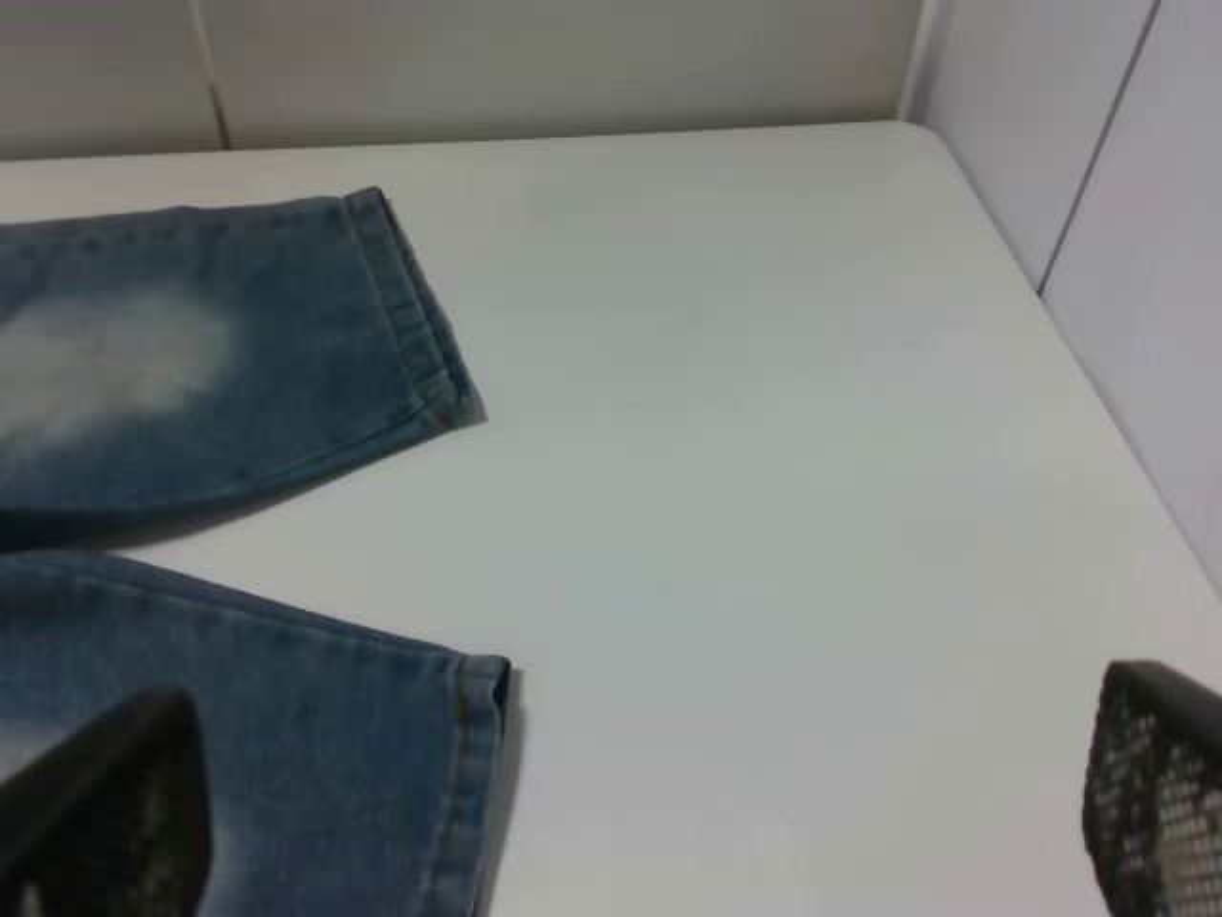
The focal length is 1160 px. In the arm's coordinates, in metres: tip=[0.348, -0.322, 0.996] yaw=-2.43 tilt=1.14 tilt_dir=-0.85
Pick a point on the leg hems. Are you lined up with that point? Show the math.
Leg hems: at (428, 342)
Spot straight below the gripper: below the image
Offset right in the image ~ -0.081 m
Offset up in the image ~ 0.349 m
Image right, in the arm's axes = (cos(yaw), sin(yaw)) = (cos(-2.43), sin(-2.43)) = (-0.757, -0.653)
Image up, in the arm's axes = (-sin(yaw), cos(yaw)) = (0.653, -0.757)
Move = offset right * image right + offset up * image up = -0.081 * (-0.757, -0.653) + 0.349 * (0.653, -0.757) = (0.289, -0.211) m
Goal = tip + move = (0.348, -0.322) + (0.289, -0.211) = (0.637, -0.533) m
Distance to move = sqrt(0.289**2 + (-0.211)**2) = 0.358 m
Lined up (within 0.02 m)? 0.358 >= 0.02, so no
